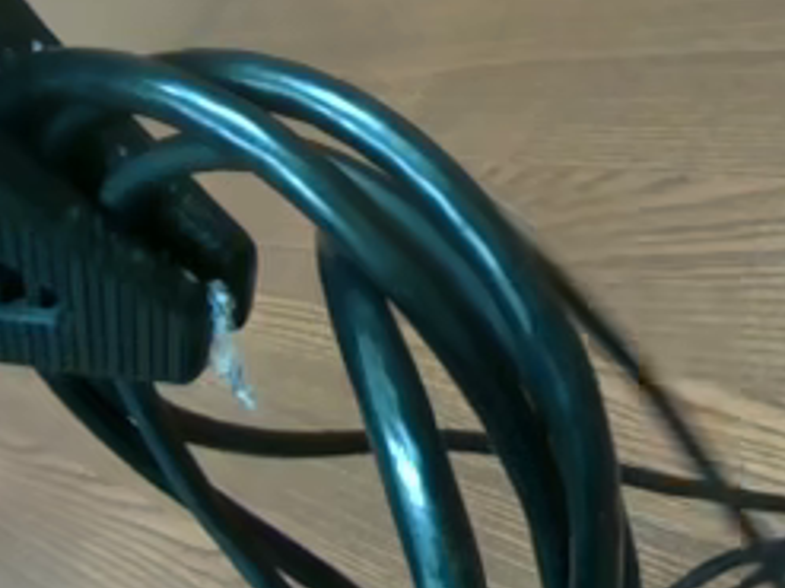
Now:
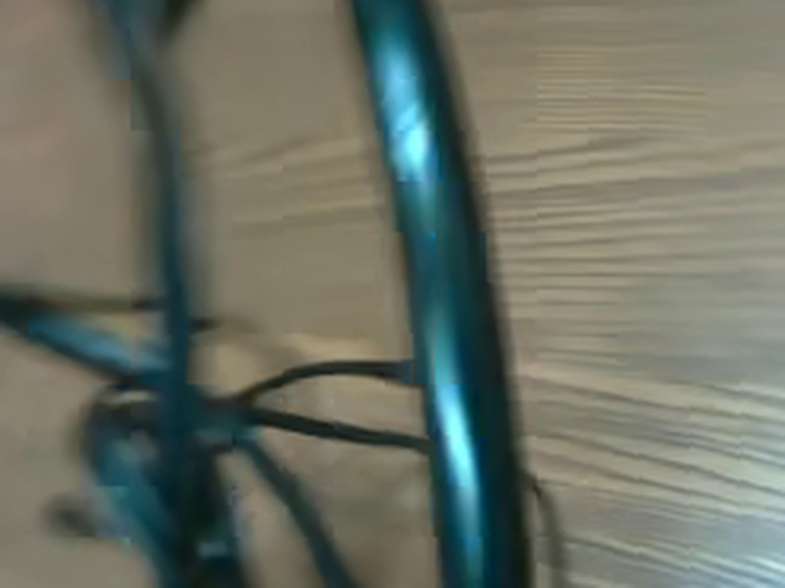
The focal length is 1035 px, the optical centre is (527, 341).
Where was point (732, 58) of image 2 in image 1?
out of view
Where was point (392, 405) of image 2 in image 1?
[756, 452]
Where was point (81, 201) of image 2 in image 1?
hidden
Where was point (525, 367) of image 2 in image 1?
out of view
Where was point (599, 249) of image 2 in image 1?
out of view
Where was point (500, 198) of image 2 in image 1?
out of view
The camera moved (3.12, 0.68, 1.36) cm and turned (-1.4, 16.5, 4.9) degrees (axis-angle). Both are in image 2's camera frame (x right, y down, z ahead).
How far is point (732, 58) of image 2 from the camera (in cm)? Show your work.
In image 1: out of view, so can't triangulate
Depth by eye ~ 48.7 cm
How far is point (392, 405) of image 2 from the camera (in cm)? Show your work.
In image 1: (756, 452)
Lens distortion: small
Without the rotation = (756, 452) rotated by (1.4, -16.5, -4.9) degrees = (462, 417)
Parallax in x = 462 - 392 = 70 px
Pixels from centre = 462 - 527 = -65 px
Depth = (focal length * move right - pixels from centre * move ahead) / parallax = (1035 * 3.12 - (-65) * 1.36) / 70 = (3229.2 - (-88.4)) / 70 = 3317.6 / 70 = 47.4 cm
